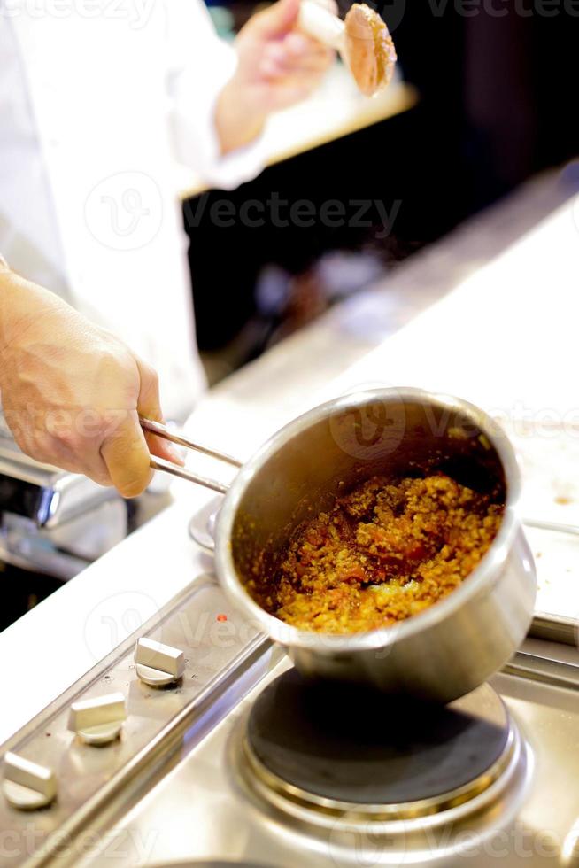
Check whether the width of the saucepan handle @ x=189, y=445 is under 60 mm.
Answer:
Yes.
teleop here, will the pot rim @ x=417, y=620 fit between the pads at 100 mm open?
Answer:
No.
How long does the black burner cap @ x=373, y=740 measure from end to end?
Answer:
Approx. 154 mm.
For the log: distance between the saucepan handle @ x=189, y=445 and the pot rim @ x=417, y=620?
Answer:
Approx. 247 mm.
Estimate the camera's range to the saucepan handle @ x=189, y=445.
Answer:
Approx. 903 mm.
